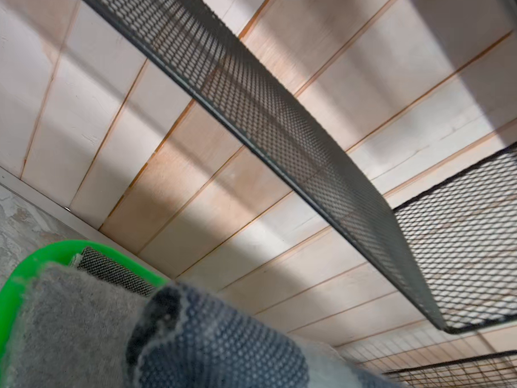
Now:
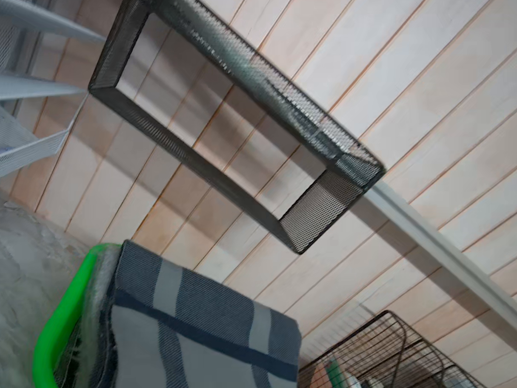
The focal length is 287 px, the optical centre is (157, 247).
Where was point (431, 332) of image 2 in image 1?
out of view
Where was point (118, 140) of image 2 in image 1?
[85, 12]
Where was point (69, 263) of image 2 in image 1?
[15, 246]
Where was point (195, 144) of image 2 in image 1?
[247, 28]
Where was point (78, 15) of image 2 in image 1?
out of view
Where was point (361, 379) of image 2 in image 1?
out of view
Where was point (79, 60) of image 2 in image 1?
out of view
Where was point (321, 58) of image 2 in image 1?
out of view
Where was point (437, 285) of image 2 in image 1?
out of view
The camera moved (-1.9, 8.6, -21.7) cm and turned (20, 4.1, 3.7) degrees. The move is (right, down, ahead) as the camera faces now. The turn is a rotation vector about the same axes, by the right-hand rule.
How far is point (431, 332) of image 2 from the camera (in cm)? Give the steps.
In image 1: out of view, so can't triangulate
Depth by eye ≈ 57.6 cm
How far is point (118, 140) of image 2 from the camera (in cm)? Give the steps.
In image 1: (85, 12)
Lens distortion: small, but non-square pixels can throw off triangulation
Depth by eye ≈ 49.4 cm
